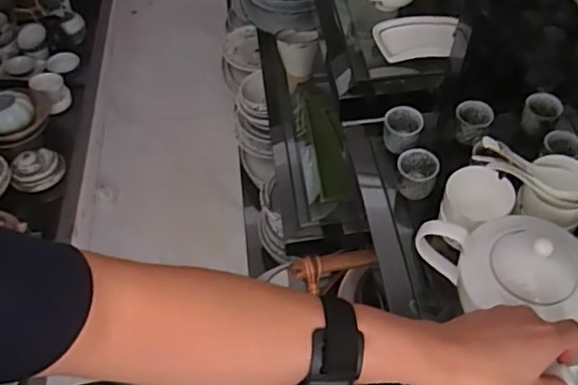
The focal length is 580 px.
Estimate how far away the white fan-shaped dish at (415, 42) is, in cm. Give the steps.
Endpoints: (372, 35), (457, 25)
Physical span ≈ 13.3 cm
Span in the image = √((457 - 372)² + (35 - 25)²) = 86 px
Depth = focal length · physical span / span in the image = 580 · 13.3 / 86 = 89.7 cm
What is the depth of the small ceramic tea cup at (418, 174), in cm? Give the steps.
Endpoints: (418, 148), (418, 200)
Physical span ≈ 6.3 cm
Span in the image = 200 - 148 = 52 px
Depth = focal length · physical span / span in the image = 580 · 6.3 / 52 = 70.3 cm
